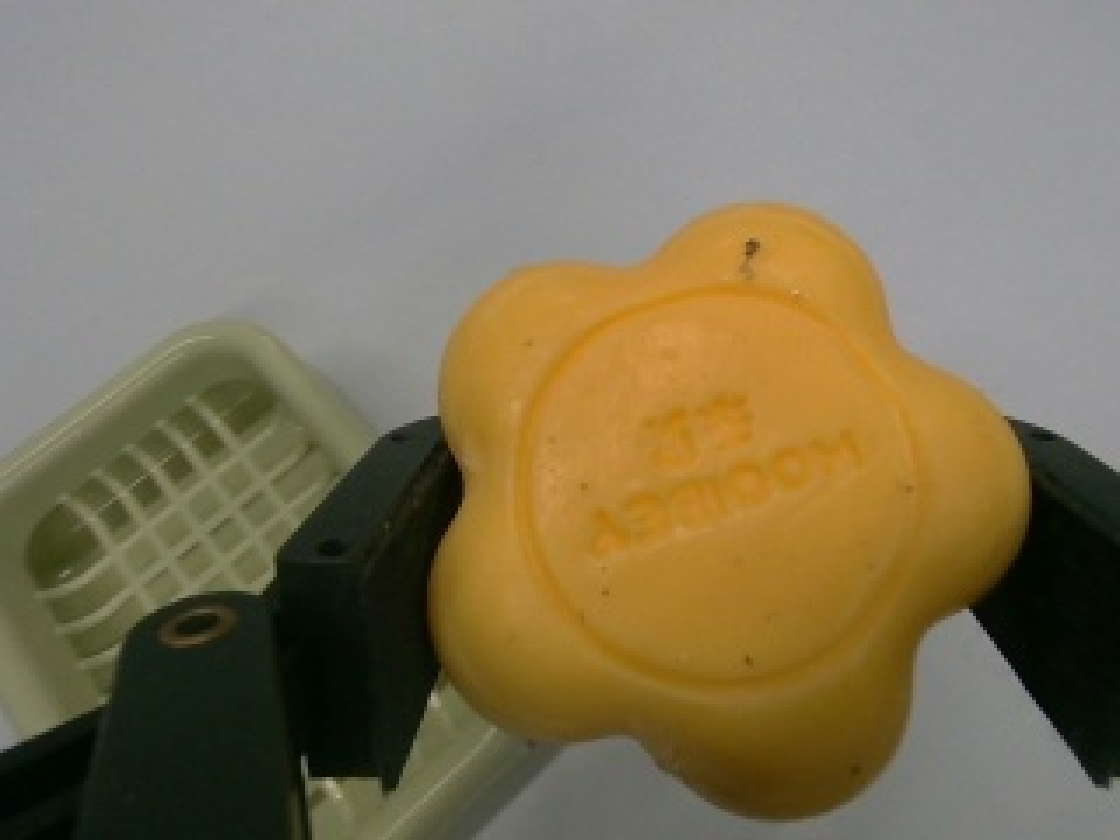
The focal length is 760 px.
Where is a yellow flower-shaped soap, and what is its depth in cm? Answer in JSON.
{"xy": [747, 505], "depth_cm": 6.8}
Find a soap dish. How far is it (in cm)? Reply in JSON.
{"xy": [138, 512], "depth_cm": 17.7}
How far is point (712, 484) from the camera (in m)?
0.068
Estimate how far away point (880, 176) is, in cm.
21.9
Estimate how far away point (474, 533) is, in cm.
7.1
